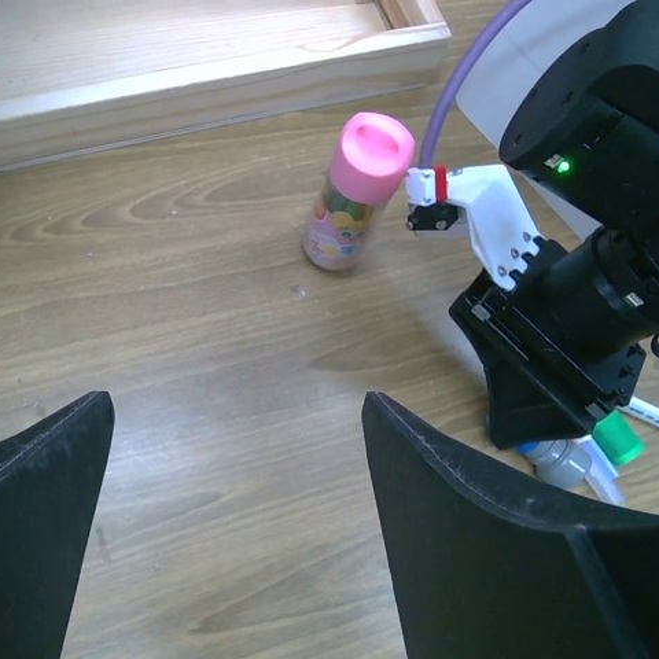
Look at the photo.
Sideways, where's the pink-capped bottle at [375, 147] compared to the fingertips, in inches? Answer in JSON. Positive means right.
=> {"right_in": 2.7}
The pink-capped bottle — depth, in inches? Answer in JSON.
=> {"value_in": 11.3}
